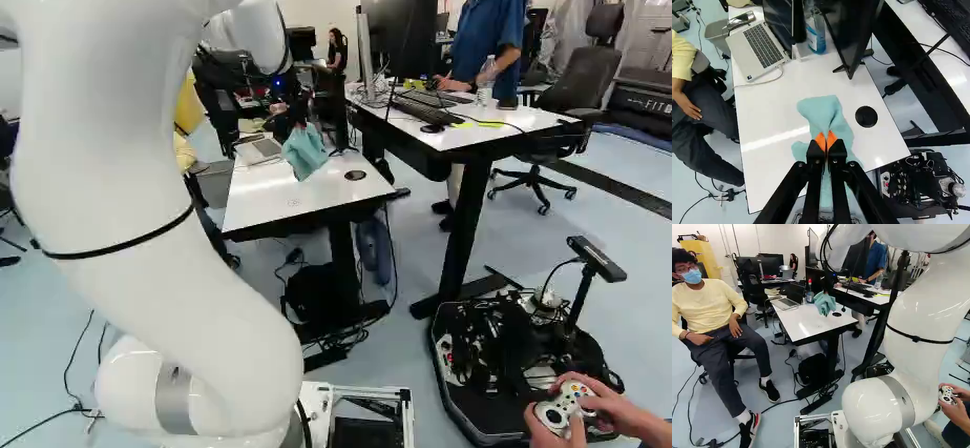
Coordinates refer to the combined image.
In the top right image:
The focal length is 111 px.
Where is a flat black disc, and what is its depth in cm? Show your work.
Position in the image: (865, 116)
Opposite edges: (855, 116), (877, 116)
Span in pixels = 877 - 855 = 22 px
True span ~ 9.0 cm
Depth = focal length * true span / span in pixels = 111 * 9.0 / 22 = 45.4 cm
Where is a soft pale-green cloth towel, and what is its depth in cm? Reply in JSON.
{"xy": [821, 110], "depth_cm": 20.6}
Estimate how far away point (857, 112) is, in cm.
45.3
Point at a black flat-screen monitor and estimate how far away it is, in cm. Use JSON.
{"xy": [851, 27], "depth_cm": 31.9}
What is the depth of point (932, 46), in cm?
32.9
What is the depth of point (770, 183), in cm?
38.6
